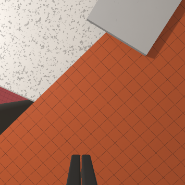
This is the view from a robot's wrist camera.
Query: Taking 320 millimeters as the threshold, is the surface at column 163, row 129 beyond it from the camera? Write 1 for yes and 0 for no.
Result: 0
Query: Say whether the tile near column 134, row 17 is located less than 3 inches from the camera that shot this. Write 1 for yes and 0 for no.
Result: 0
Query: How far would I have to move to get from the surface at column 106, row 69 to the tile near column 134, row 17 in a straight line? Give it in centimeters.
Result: Just about 6.7 centimeters.
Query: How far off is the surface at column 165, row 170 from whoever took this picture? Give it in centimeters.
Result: About 19.0 centimeters from the camera.
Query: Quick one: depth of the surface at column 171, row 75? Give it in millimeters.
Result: That's 188 millimeters.
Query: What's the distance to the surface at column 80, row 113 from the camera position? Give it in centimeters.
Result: 18.7 centimeters.
